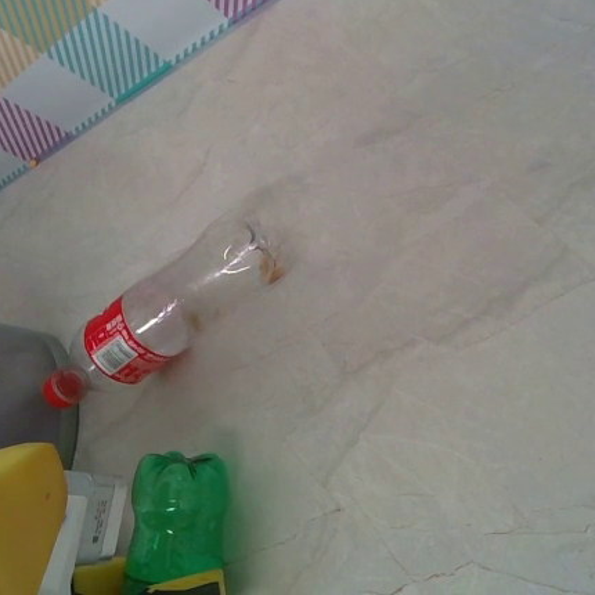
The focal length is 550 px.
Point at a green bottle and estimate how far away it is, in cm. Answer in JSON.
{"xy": [180, 491], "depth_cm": 32.3}
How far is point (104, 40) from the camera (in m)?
0.547
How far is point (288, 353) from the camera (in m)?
0.377
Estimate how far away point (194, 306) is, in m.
0.396
